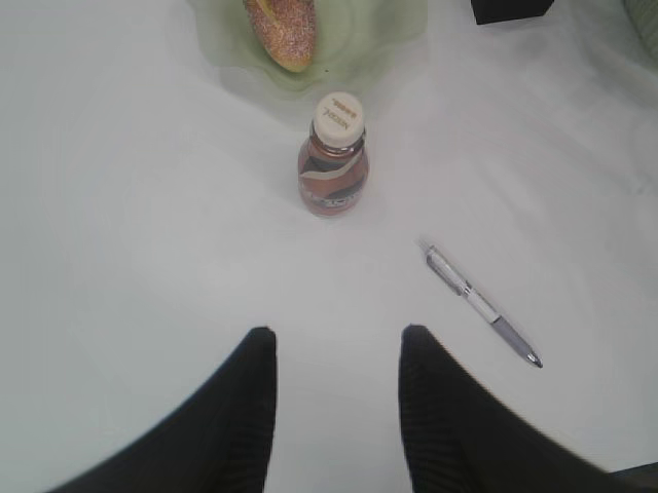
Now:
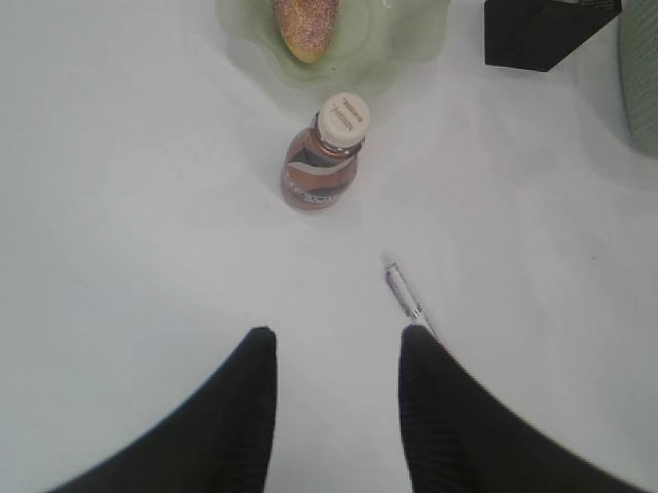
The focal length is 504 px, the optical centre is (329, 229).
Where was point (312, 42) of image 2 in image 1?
[297, 51]
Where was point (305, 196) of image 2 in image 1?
[326, 202]
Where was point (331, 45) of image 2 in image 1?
[318, 48]
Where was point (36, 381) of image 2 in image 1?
[117, 436]
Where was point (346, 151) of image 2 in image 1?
[351, 148]
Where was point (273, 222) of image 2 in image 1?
[303, 234]
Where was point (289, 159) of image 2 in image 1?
[300, 170]
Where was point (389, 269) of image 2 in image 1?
[428, 253]
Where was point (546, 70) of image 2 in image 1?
[542, 14]
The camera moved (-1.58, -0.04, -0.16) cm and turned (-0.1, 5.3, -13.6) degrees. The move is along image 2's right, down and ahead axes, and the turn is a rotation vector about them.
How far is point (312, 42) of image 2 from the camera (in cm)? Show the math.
In image 1: (297, 51)
Lens distortion: small
Without the rotation = (297, 51) rotated by (0.1, -5.3, 13.6) degrees = (294, 41)
Parallax in x = 294 − 312 = -18 px
Pixels from centre = 294 − 329 = -35 px
Depth = (focal length × move right − pixels from centre × move ahead) ÷ parallax = (504 × (-1.58) − (-35) × (-0.16)) ÷ (-18) = (-796.32 − 5.6) ÷ (-18) = -801.92 ÷ (-18) = 44.6 cm
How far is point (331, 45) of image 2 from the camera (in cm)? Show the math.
In image 1: (318, 48)
Lens distortion: small
Without the rotation = (318, 48) rotated by (0.1, -5.3, 13.6) degrees = (315, 44)
Parallax in x = 315 − 331 = -16 px
Pixels from centre = 315 − 329 = -14 px
Depth = (focal length × move right − pixels from centre × move ahead) ÷ parallax = (504 × (-1.58) − (-14) × (-0.16)) ÷ (-16) = (-796.32 − 2.24) ÷ (-16) = -798.56 ÷ (-16) = 49.9 cm
